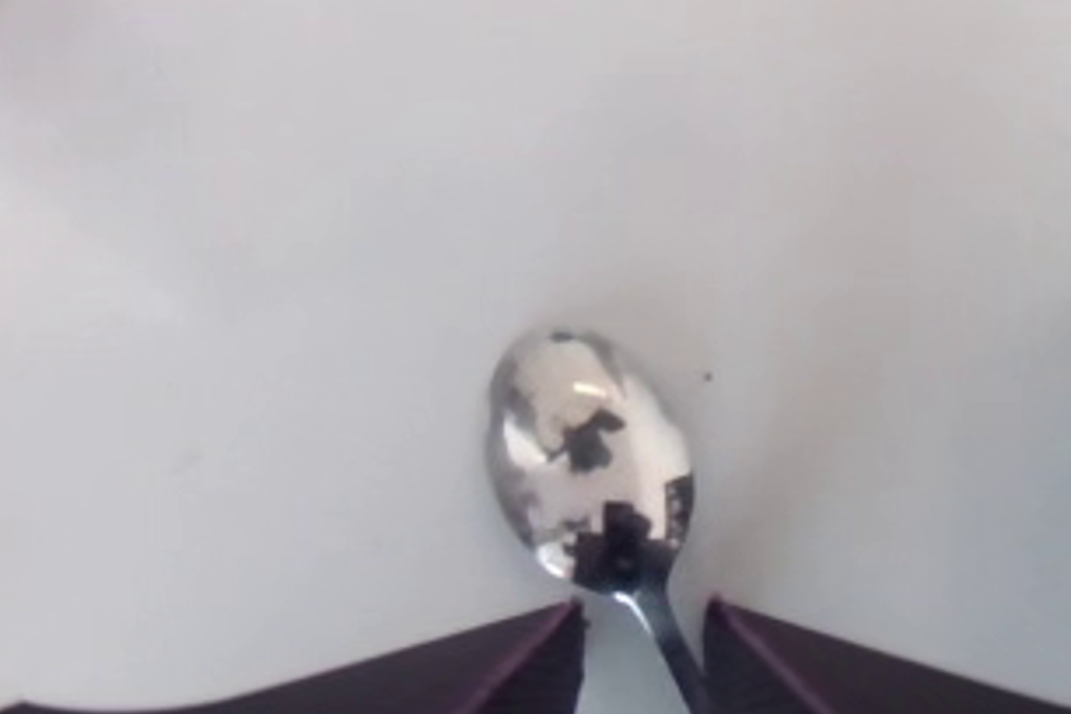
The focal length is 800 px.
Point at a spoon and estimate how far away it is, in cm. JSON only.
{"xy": [589, 467], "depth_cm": 11.4}
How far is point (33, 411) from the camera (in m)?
0.125
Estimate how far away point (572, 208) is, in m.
0.130
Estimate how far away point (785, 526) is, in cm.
11.8
